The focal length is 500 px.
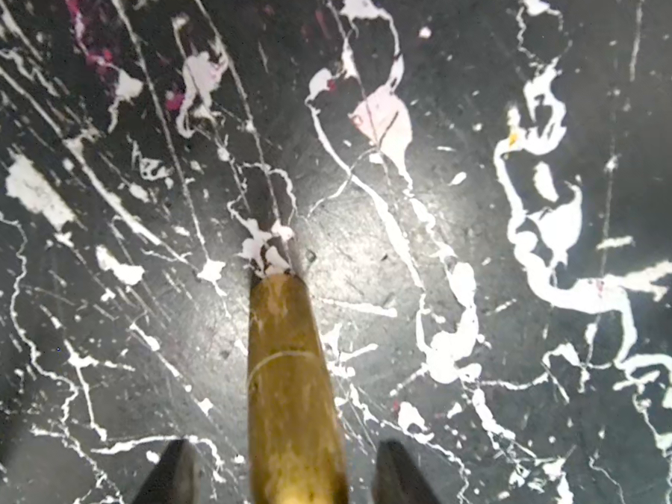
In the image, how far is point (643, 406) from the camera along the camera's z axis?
0.623ft

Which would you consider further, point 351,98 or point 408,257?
point 408,257

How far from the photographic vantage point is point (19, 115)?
11.4 centimetres

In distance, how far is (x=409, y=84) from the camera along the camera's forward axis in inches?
4.97

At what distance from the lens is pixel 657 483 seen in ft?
0.69

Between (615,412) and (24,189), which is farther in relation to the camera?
(615,412)

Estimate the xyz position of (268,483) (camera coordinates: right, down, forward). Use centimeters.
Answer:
(-1.3, 3.8, 9.6)

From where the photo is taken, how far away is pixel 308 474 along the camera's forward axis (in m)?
0.09

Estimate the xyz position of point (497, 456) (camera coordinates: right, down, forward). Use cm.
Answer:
(5.5, 6.5, 19.0)

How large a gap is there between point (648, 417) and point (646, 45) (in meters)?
0.12

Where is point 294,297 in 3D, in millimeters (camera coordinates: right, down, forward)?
(-12, 11, 136)

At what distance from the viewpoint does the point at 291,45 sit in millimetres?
117

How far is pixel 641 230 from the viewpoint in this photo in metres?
0.16

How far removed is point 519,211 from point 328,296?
59mm

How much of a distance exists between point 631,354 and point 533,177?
0.241ft

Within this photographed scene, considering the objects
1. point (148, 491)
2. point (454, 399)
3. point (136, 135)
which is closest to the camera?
point (148, 491)

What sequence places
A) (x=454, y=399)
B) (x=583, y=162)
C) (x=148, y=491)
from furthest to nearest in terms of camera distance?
(x=454, y=399) > (x=583, y=162) > (x=148, y=491)

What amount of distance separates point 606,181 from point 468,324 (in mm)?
55

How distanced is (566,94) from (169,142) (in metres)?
0.10

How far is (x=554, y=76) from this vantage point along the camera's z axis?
0.432ft

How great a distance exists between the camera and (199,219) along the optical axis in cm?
13.3

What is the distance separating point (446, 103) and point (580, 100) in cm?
3.7
